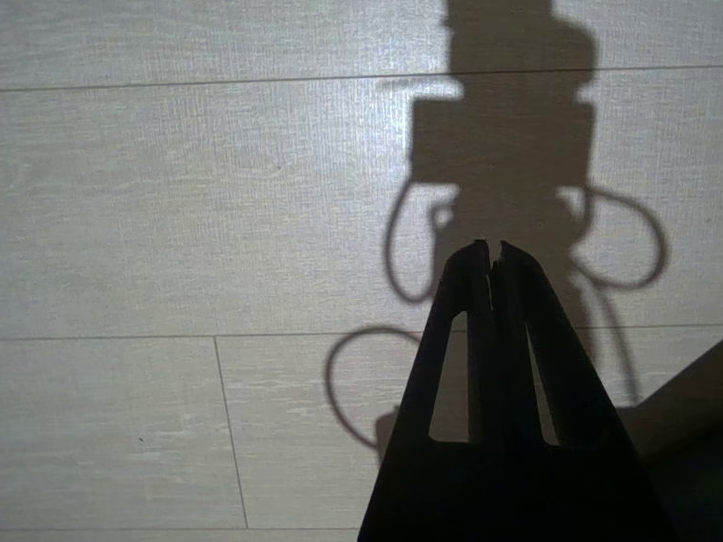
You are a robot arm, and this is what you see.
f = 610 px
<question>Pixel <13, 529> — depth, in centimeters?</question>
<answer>61.3 cm</answer>
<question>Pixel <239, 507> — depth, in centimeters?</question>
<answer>56.7 cm</answer>
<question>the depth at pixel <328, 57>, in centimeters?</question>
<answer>43.2 cm</answer>
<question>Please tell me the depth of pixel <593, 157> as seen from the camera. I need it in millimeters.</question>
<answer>426 mm</answer>
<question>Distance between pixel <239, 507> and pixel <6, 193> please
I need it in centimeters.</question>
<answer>32.6 cm</answer>
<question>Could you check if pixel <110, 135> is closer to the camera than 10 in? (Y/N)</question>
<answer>N</answer>
